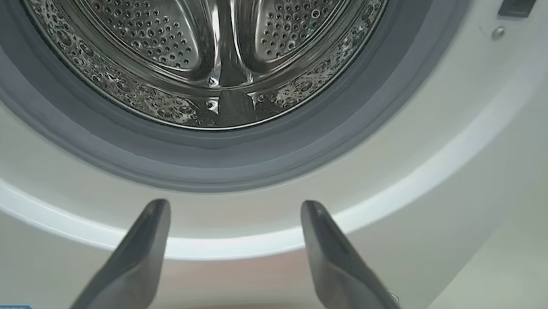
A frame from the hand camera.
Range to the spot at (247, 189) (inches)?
Roughly 12.6 inches.
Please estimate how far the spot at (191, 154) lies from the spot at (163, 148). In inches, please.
Roughly 1.0 inches.
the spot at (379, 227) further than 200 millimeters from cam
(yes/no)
Yes.
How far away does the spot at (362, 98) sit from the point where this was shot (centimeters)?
Roughly 27.6 centimeters.
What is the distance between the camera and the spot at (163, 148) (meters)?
Roughly 0.293 meters.
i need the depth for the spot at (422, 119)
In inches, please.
Roughly 11.3 inches.
